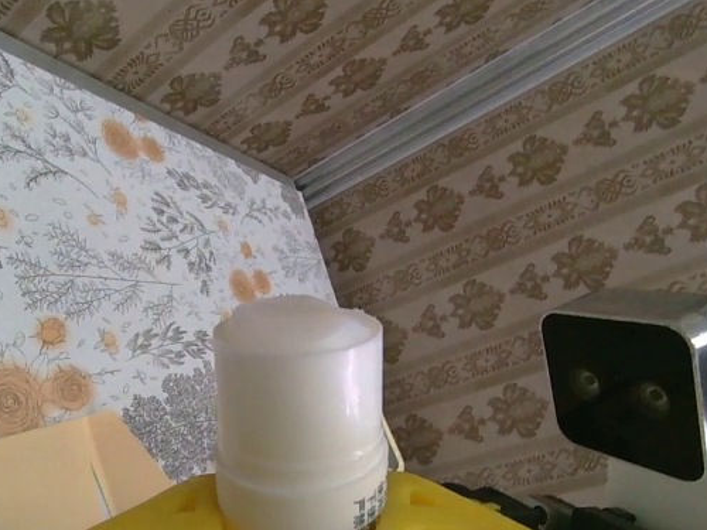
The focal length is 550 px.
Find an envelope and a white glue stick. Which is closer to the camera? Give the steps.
Envelope: at (0, 501), depth ≈ 28.7 cm
White glue stick: at (300, 359), depth ≈ 6.6 cm
Depths: 6.6 < 28.7
Closer to the camera: white glue stick
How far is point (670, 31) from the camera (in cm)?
62.1
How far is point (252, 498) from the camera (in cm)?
7.1
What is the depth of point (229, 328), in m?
0.07
